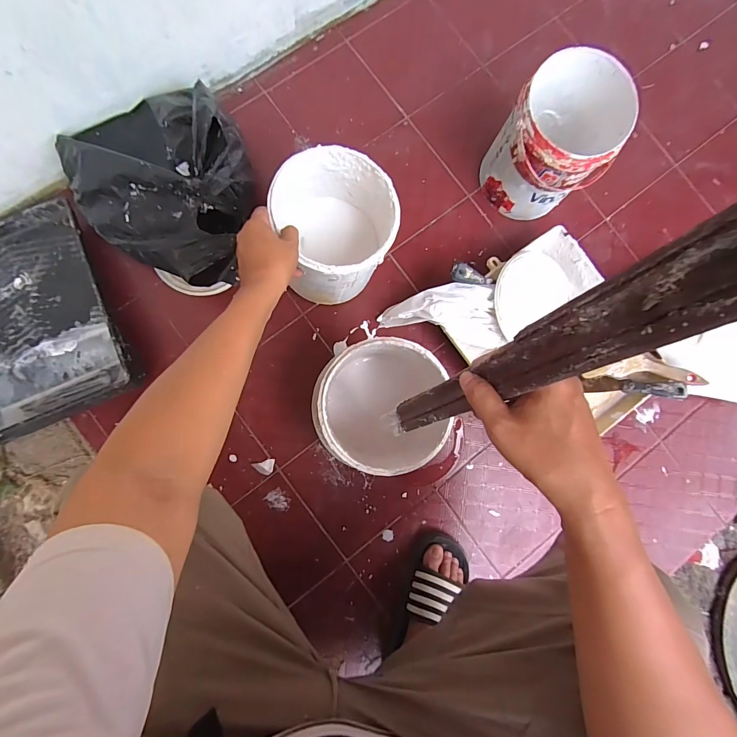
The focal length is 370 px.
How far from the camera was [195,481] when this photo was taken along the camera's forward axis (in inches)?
12.37

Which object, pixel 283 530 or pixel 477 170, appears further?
pixel 477 170

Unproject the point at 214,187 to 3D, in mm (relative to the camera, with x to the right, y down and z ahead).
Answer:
(-202, -238, 481)

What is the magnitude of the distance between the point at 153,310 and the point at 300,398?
12.50 inches

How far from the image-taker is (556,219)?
73.5 cm

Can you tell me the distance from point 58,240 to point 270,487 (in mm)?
579

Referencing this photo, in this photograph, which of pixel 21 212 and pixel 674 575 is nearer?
pixel 21 212

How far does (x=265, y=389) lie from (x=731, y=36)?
1.317 meters

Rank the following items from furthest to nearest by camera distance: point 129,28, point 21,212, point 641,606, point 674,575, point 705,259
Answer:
point 674,575
point 21,212
point 129,28
point 641,606
point 705,259

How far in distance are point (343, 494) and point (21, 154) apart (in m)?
0.781

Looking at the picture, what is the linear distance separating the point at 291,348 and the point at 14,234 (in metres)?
0.522

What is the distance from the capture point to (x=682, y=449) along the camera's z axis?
0.714m

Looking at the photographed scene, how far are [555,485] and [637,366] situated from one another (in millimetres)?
537

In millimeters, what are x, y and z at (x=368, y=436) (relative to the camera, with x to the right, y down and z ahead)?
(0, 118, 635)

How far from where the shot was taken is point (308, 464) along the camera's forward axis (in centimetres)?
66.5

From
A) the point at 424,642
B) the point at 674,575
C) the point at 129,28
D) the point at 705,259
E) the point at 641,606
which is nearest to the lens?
the point at 705,259

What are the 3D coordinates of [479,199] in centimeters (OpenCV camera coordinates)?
(22.1, -33.9, 73.2)

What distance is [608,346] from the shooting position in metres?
0.200

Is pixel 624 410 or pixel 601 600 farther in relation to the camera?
pixel 624 410

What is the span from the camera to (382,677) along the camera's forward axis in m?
0.377

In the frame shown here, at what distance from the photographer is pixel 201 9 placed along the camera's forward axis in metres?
0.586

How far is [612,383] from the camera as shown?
0.649 metres

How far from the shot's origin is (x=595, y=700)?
260 mm
